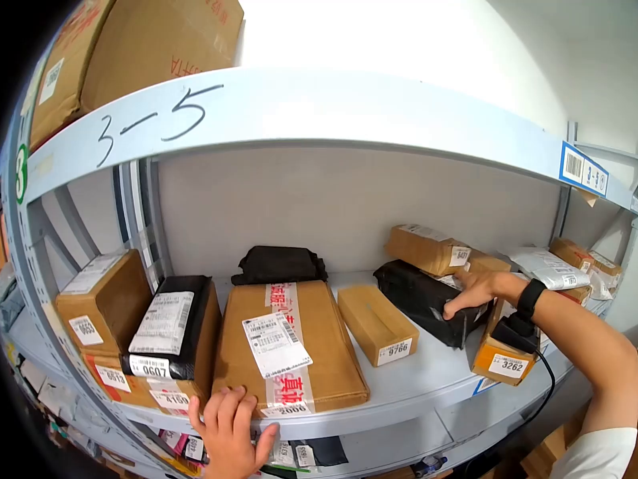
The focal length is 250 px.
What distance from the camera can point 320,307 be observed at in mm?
423

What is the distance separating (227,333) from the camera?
366mm

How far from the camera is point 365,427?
0.930ft

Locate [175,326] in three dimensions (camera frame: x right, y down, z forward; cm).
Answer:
(-18.6, 10.4, 25.7)

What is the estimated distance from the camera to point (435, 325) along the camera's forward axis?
0.379 meters

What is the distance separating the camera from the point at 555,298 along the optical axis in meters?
0.181

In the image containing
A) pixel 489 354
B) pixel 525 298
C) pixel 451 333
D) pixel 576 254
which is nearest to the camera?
pixel 525 298

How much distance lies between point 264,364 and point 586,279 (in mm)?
699

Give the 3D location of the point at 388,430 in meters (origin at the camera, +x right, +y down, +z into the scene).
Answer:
(0.163, 0.522, 0.502)

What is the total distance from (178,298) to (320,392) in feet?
0.770

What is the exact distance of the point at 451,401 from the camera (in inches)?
11.08

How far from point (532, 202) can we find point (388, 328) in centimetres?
75.8

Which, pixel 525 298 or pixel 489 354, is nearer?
pixel 525 298

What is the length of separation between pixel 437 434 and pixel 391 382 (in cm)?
40.5

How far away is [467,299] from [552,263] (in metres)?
0.317

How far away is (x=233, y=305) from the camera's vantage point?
0.433 meters

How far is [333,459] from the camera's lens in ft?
1.371

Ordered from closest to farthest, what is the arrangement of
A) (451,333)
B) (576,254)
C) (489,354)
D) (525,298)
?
(525,298), (489,354), (451,333), (576,254)

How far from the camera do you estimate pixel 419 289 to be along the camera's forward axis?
41.0 centimetres

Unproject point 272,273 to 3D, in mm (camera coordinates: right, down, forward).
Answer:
(-98, 69, 505)

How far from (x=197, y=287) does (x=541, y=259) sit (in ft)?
2.330

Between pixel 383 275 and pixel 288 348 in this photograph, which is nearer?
pixel 288 348

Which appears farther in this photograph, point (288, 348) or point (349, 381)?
point (288, 348)
